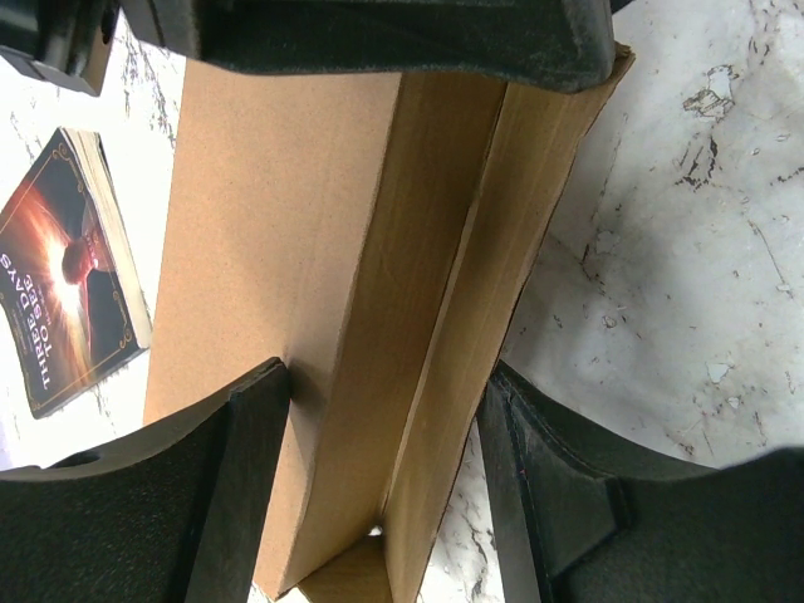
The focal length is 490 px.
1. Would tapping the dark book from the left move it closer to the middle of the image?
(A) no (B) yes
B
2. To tow the dark book toward the nearer side edge of the picture, do you pull it left?
(A) no (B) yes
B
